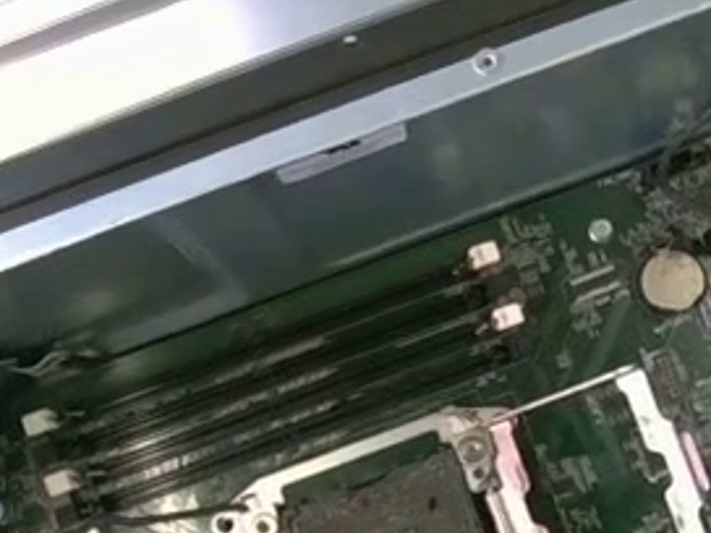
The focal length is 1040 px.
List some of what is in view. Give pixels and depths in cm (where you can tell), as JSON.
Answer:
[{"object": "case wall", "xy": [440, 124]}, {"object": "cpu cover", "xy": [626, 476], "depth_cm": 32.0}]

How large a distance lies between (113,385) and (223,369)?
0.036 metres

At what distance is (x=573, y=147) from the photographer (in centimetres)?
30.0

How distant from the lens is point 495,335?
0.327m

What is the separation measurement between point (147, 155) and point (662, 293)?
0.189m

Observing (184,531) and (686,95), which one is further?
(184,531)

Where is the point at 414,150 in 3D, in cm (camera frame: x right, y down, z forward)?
(1.4, -2.7, 25.0)

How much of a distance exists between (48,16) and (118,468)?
16.7cm

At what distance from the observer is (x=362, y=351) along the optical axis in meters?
0.333

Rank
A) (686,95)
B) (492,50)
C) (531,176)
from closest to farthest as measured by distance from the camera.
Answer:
(492,50), (686,95), (531,176)

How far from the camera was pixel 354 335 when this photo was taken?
334 millimetres

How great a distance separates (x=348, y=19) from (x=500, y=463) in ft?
0.551

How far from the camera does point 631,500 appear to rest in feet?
1.044

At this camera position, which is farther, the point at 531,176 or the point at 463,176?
the point at 531,176

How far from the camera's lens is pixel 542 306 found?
332mm

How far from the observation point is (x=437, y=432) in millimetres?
324

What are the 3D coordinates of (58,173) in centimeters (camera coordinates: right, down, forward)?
(-5.3, -1.6, 19.4)

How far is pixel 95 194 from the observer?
7.64 inches
